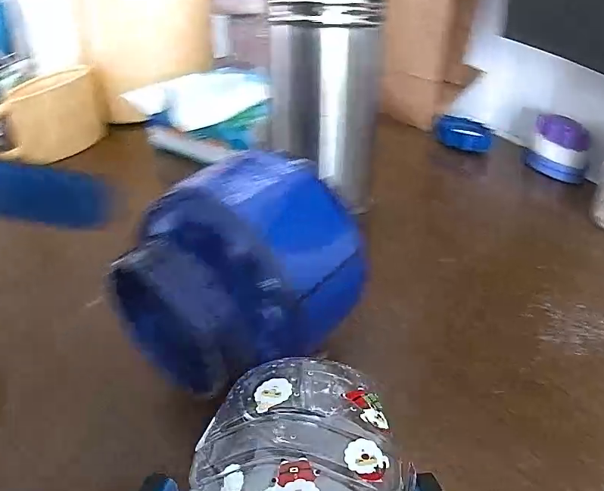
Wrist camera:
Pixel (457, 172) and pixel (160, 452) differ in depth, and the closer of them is pixel (160, 452).
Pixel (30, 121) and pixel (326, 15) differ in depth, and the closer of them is pixel (326, 15).
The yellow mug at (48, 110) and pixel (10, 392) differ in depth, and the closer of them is pixel (10, 392).
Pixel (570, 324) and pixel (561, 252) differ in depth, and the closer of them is pixel (570, 324).
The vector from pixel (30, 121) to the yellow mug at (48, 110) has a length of 18 millimetres.
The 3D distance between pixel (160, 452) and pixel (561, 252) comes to 244 millimetres.
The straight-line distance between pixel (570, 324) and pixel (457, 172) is 154 millimetres.
